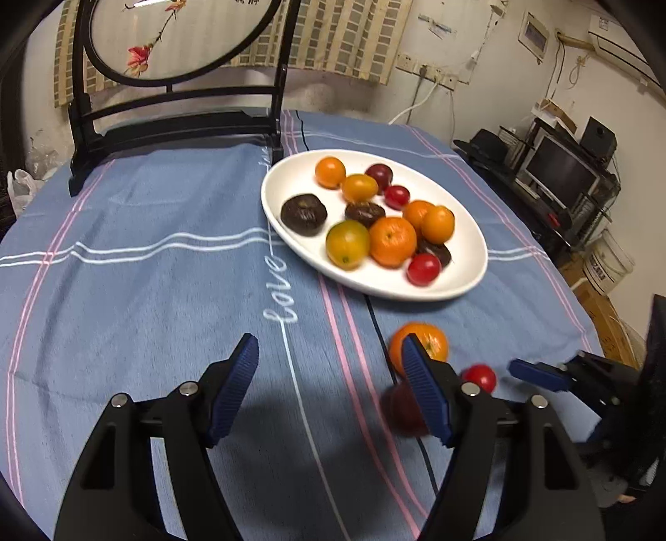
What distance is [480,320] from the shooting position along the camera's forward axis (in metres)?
0.221

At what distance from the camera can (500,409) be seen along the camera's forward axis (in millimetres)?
62

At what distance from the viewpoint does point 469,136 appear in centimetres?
110.1

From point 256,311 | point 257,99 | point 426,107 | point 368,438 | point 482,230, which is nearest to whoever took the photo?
point 368,438

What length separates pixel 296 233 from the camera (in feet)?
0.766

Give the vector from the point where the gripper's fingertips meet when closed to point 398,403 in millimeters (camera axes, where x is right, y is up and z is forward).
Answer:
(41, -42, 3)

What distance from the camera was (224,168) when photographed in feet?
1.012

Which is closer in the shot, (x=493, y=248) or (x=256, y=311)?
(x=256, y=311)

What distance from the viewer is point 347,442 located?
13.3 cm

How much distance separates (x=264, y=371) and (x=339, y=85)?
3.625 feet

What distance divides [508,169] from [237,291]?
1.322m

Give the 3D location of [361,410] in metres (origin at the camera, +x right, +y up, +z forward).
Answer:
(0.021, -0.089, 0.150)

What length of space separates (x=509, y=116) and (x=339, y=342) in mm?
1653

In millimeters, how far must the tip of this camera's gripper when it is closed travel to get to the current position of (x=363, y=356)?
57

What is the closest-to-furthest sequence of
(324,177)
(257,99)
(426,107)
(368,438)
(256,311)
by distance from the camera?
(368,438) → (256,311) → (324,177) → (257,99) → (426,107)

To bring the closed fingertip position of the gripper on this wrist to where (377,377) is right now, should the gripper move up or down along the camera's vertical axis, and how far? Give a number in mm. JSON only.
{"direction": "down", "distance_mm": 38}

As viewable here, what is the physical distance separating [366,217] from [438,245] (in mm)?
76

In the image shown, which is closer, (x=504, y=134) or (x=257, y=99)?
(x=257, y=99)

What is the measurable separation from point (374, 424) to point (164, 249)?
22.3 centimetres

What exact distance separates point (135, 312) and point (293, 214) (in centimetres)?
15.9

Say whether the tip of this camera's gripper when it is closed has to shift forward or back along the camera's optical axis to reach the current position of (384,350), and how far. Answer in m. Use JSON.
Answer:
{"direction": "forward", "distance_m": 0.052}

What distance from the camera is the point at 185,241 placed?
0.208 m

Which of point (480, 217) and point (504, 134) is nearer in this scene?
point (480, 217)

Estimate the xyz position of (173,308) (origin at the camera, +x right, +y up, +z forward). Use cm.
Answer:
(-11.6, -2.6, 16.6)

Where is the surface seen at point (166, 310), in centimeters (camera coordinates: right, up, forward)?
(-12.2, -2.8, 16.3)

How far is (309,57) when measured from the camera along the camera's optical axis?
694 millimetres

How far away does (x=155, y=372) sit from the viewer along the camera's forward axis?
0.132 meters
